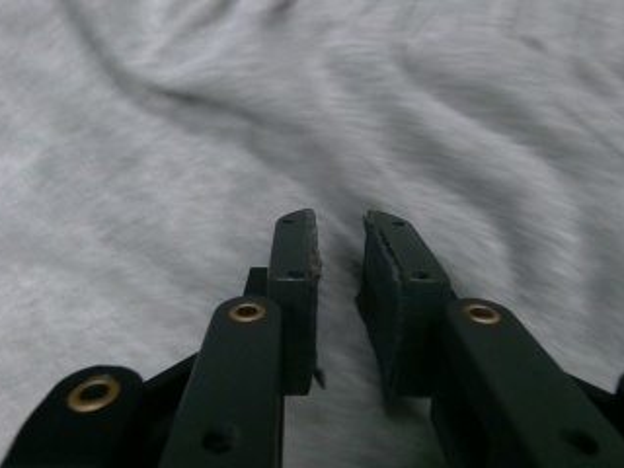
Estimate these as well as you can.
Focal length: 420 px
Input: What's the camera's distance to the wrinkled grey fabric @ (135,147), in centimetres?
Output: 14.9 cm
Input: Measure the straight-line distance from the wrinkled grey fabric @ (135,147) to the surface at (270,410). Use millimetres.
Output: 124 mm
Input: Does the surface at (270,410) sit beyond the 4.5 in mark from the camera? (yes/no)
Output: No
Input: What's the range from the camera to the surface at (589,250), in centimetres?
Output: 12.6 cm
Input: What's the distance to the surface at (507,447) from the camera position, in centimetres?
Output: 5.2 cm
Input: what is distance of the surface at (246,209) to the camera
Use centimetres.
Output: 14.2 cm
